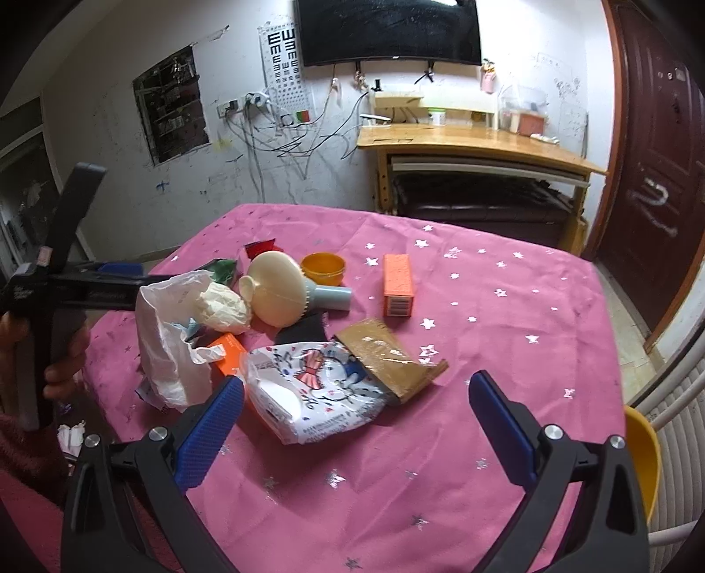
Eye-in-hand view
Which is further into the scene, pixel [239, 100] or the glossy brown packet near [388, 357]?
I think pixel [239, 100].

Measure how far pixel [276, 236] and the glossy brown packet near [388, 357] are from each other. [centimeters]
I get 24.5 cm.

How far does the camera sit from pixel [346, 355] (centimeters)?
Maybe 17.0 cm.

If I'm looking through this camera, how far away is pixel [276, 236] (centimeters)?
33.9 cm from the camera.

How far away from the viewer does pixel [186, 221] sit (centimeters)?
Roughly 175.4 cm.

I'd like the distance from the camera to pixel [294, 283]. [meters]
About 0.199 m.

